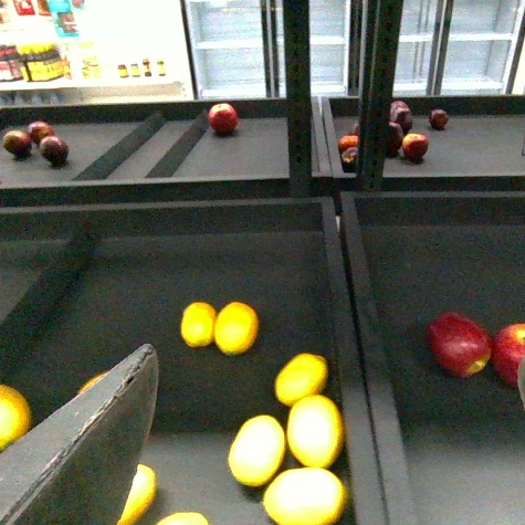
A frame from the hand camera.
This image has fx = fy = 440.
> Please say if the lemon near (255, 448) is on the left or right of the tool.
left
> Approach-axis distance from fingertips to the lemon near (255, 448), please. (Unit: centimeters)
around 24.2 cm
